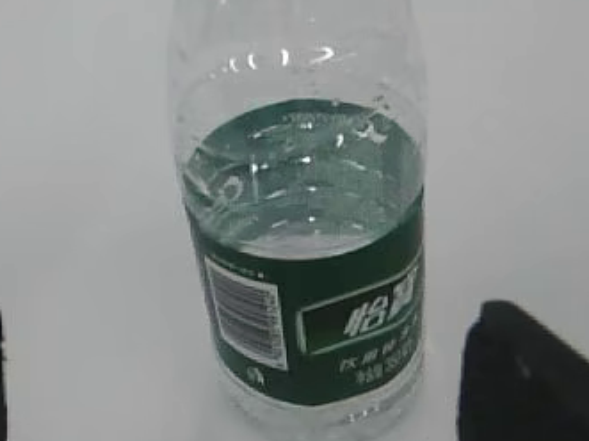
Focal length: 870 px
### Give the straight-line distance between the bottle and the tool tip. Measure in centimetres. Number only.
6.9

